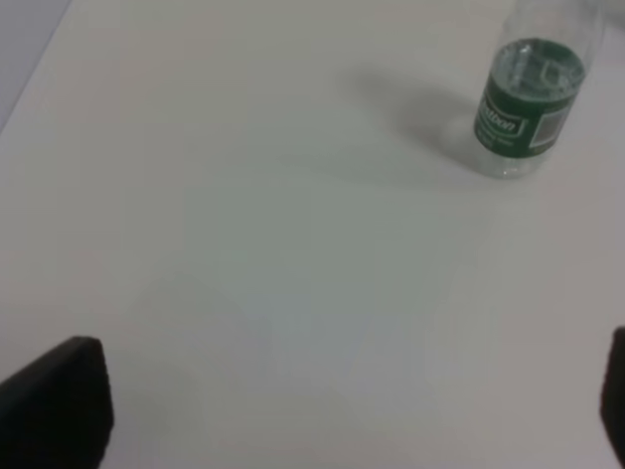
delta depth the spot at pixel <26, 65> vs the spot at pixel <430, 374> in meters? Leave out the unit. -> 0.159
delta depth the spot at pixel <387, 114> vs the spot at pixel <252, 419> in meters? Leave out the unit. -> 0.151
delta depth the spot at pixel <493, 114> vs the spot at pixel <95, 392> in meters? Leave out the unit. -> 0.298
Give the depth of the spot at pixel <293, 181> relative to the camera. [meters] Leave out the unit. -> 0.464
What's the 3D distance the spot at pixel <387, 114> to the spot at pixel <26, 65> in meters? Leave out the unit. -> 0.314
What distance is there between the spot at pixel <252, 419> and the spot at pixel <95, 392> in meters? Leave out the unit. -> 0.247
